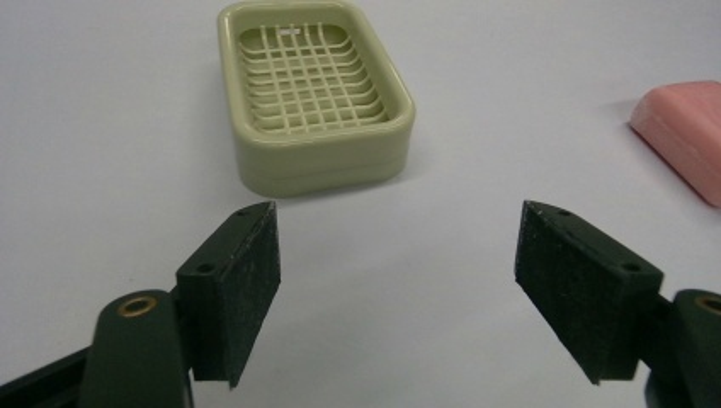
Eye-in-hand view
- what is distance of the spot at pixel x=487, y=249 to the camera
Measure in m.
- Approximately 0.170 meters.
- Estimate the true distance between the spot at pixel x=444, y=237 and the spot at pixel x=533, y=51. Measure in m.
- Approximately 0.189 meters.
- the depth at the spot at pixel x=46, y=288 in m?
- Approximately 0.141 meters.
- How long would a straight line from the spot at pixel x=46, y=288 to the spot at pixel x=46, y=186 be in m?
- Approximately 0.054 meters.
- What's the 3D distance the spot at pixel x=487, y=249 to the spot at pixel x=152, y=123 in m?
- Approximately 0.183 meters.
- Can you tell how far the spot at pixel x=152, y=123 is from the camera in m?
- Approximately 0.196 meters.
